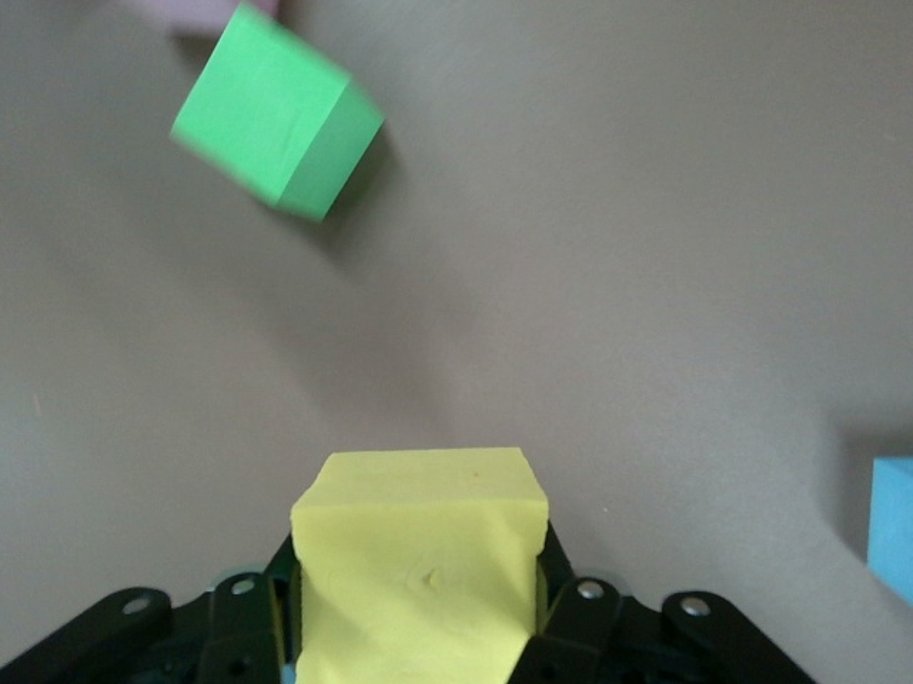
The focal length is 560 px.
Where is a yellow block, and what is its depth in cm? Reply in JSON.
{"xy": [420, 542], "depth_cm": 12.5}
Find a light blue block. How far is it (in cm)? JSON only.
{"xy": [892, 478], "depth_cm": 26.9}
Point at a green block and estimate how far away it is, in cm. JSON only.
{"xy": [274, 114], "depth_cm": 23.9}
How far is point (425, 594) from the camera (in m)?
0.126
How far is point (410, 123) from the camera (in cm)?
29.1
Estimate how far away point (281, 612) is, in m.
0.120
